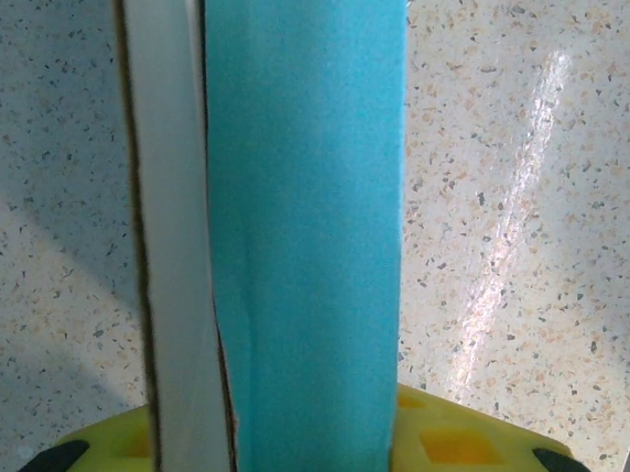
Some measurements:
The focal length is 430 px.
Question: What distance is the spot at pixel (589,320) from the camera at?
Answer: Estimated at 7.6 inches.

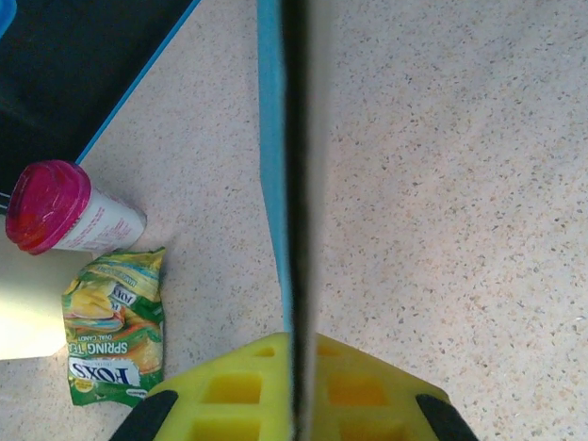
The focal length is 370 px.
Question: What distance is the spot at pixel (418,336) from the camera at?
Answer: Estimated at 10.6 inches.

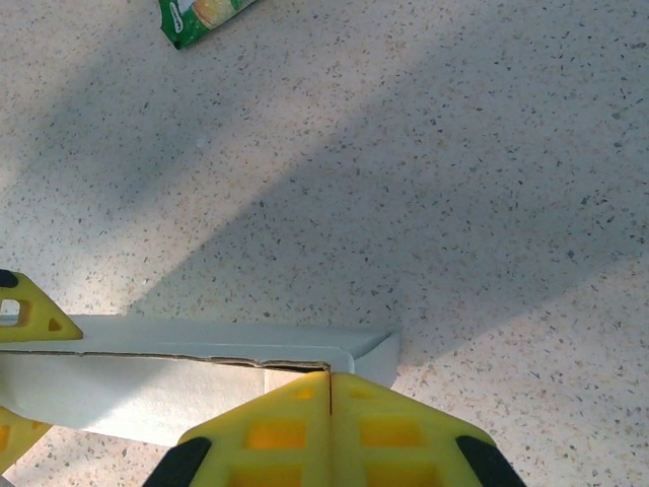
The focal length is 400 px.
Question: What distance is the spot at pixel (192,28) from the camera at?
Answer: Estimated at 11.8 inches.

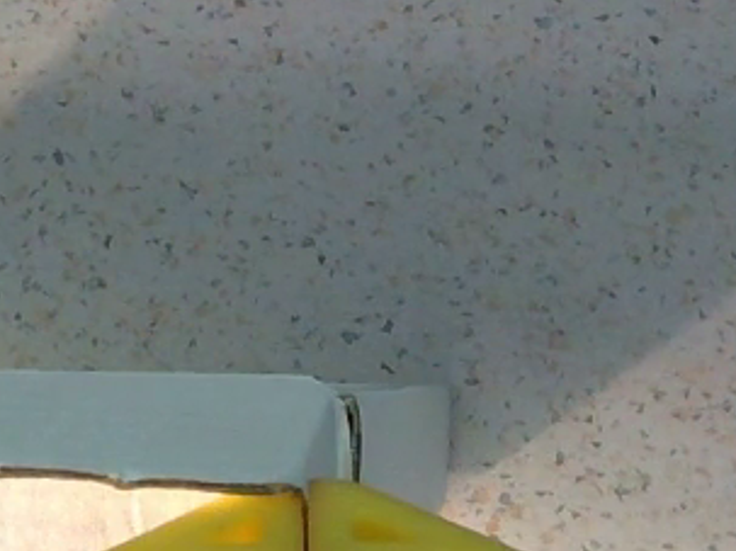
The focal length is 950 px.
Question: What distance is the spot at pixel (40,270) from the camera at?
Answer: Estimated at 10.1 inches.

